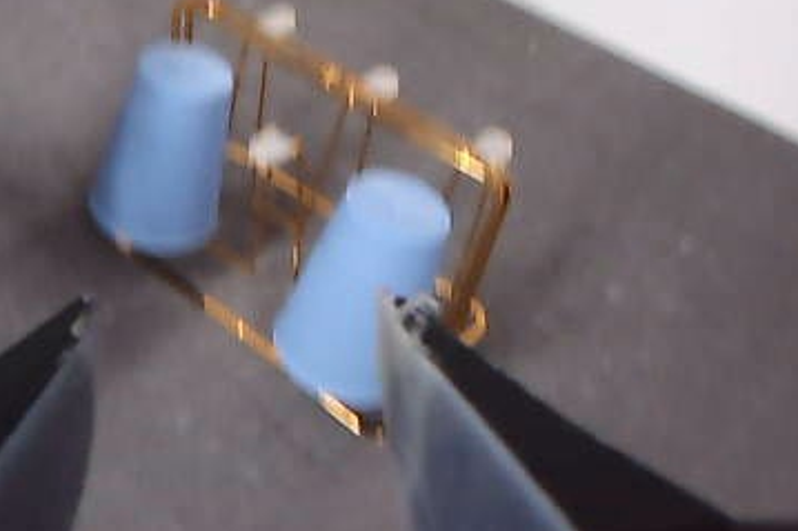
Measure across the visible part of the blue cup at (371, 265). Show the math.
True size ~ 12.4 cm
Endpoints: (316, 392), (410, 176)
Apparent size = sqrt((410 - 316)**2 + (392 - 176)**2) = 236 px
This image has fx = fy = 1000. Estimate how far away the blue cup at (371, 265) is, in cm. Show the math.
Distance = focal length * true size / apparent size = 1000 * 12.4 / 236 = 52.5 cm
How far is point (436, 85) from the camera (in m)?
0.825
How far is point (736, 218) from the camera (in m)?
0.742
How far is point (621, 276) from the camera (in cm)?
68.8
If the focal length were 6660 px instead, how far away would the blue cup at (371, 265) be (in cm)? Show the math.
Distance = focal length * true size / apparent size = 6660 * 12.4 / 236 = 349.9 cm
